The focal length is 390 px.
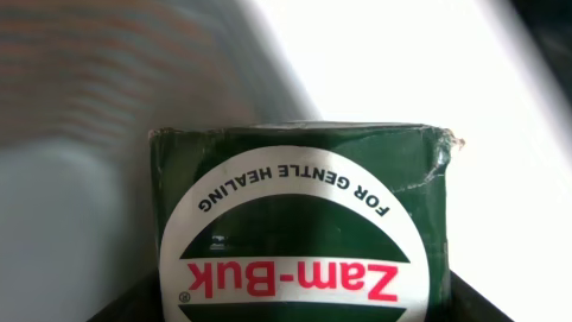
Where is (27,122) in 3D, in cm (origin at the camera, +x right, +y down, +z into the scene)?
(-23.4, -3.5, 34.9)

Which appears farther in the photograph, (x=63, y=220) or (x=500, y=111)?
(x=500, y=111)

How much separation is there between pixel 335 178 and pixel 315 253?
15mm

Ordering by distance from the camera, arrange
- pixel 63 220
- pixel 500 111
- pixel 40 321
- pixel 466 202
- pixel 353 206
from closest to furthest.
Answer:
pixel 353 206
pixel 40 321
pixel 63 220
pixel 500 111
pixel 466 202

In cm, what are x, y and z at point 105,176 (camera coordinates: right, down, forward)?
(-19.1, 1.6, 40.7)

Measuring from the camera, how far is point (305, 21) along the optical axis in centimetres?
52.4

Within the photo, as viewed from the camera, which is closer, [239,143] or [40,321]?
[239,143]

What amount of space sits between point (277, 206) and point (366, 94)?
0.464 m

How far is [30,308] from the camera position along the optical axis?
343 millimetres

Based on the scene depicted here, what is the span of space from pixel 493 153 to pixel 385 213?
0.458m

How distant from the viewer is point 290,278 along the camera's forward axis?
0.254 ft

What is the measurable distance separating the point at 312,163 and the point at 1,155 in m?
0.395

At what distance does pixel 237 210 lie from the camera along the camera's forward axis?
0.079 meters

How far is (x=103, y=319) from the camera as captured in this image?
7.1cm

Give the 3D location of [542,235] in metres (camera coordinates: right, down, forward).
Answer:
(0.318, 0.092, 0.470)

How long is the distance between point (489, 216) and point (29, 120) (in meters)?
0.530

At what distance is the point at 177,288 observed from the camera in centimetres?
8.1

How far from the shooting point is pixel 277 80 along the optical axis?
0.315 m

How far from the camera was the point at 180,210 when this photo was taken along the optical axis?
0.081 m

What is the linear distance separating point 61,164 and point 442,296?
0.416 meters

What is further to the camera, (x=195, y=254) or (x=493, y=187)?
(x=493, y=187)

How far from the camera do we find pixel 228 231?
7.9cm

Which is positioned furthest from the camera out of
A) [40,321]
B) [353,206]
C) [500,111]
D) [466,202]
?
[466,202]
